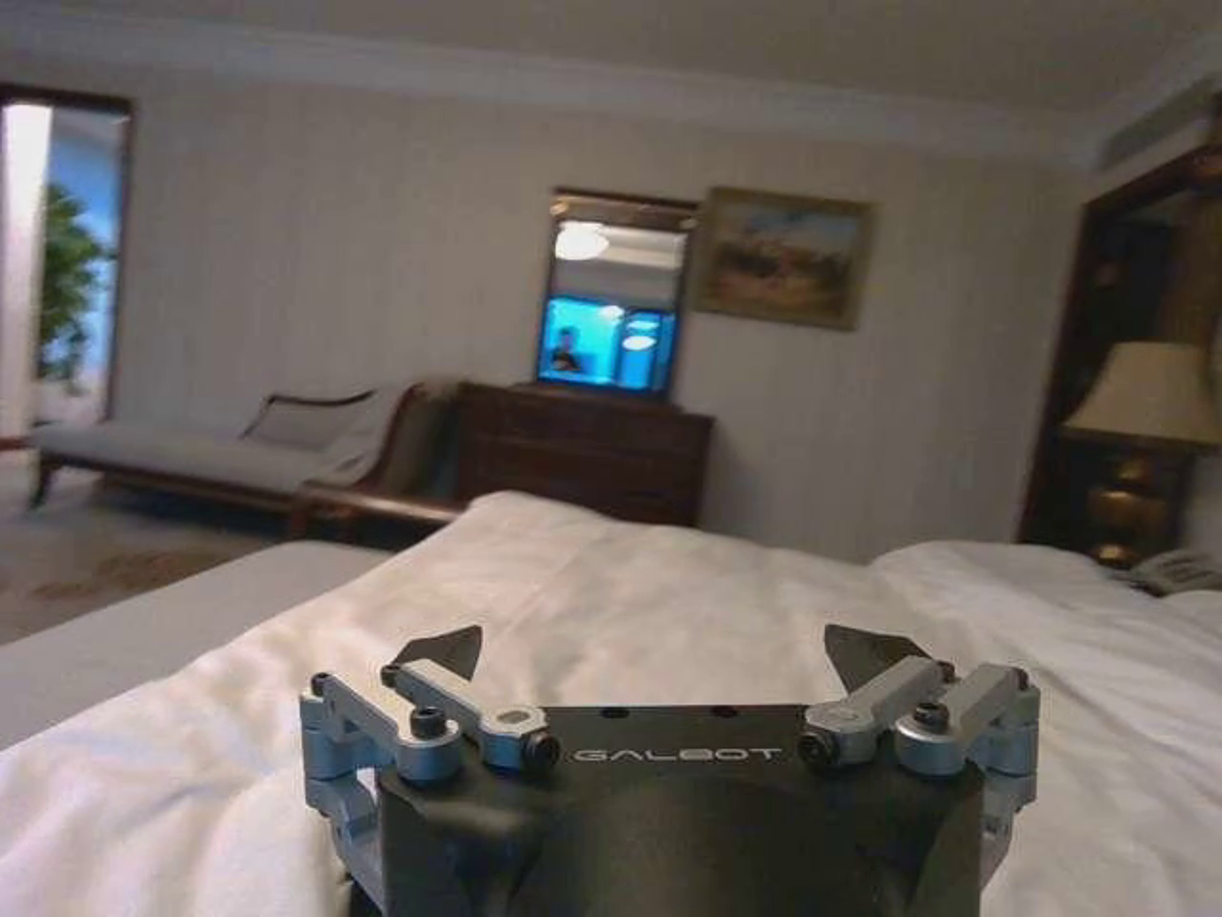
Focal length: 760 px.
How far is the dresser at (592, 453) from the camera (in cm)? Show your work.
Actual span ≈ 110.0 cm
Edges: (456, 437), (704, 467)
Apparent span = √((704 - 456)² + (467 - 437)²) = 250 px
Depth = focal length · actual span / apparent span = 760 · 110.0 / 250 = 334.4 cm
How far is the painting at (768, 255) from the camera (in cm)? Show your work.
Actual span ≈ 79.2 cm
Edges: (697, 246), (863, 267)
Apparent span = √((863 - 697)² + (267 - 246)²) = 167 px
Depth = focal length · actual span / apparent span = 760 · 79.2 / 167 = 360.4 cm
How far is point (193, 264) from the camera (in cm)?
384.7
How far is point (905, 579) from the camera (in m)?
1.668
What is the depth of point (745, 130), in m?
3.538
